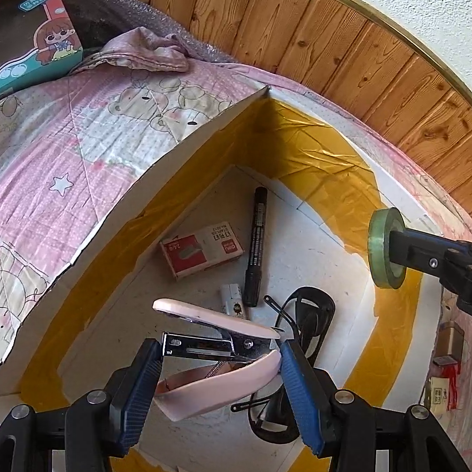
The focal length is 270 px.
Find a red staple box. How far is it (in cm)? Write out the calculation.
Location: (201, 250)
Opposite edges: (166, 261), (236, 236)
Size in pixels = sqrt((236 - 166)^2 + (261 - 236)^2) = 74 px
True size ≈ 7.1 cm
Depth = focal length * true size / size in pixels = 270 * 7.1 / 74 = 25.9 cm
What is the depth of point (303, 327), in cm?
23.4
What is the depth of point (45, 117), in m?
0.260
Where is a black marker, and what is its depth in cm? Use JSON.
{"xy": [254, 244], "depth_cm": 26.1}
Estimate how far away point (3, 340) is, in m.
0.186
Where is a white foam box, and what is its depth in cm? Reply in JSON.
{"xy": [136, 189], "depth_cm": 14.0}
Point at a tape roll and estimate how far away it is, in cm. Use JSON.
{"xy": [383, 249], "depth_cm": 12.0}
